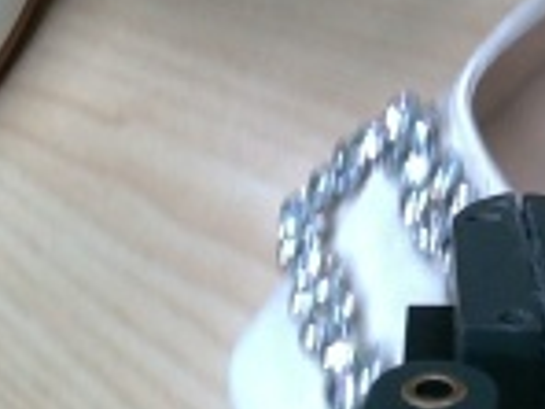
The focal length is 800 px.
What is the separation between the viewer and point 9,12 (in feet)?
0.904

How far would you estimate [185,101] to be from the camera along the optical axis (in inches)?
9.42

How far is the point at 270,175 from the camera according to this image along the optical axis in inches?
8.33

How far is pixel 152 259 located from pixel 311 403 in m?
0.073

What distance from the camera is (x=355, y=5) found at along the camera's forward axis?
22.4cm

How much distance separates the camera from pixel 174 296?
209mm

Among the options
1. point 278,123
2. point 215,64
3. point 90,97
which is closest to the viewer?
point 278,123

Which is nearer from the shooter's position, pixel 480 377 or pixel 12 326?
pixel 480 377

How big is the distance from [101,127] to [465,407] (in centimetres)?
20.0

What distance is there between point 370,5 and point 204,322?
96 millimetres

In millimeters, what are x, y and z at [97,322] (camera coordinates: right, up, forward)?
(-43, -30, 218)

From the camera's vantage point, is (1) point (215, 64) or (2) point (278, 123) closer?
(2) point (278, 123)

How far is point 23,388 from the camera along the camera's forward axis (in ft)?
0.723

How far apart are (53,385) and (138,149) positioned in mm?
68

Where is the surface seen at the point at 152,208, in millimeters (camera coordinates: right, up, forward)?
(-30, -1, 227)

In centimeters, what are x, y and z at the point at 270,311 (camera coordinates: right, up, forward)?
(0.0, -2.4, 18.4)

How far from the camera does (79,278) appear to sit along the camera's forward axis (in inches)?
9.00

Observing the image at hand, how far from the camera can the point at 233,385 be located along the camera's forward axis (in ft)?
0.596

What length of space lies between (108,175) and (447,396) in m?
0.182

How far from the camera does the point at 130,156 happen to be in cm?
24.0

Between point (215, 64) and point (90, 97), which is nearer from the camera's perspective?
point (215, 64)

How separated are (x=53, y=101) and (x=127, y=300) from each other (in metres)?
0.082

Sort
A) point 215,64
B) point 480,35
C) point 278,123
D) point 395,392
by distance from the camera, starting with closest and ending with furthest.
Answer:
point 395,392 → point 480,35 → point 278,123 → point 215,64
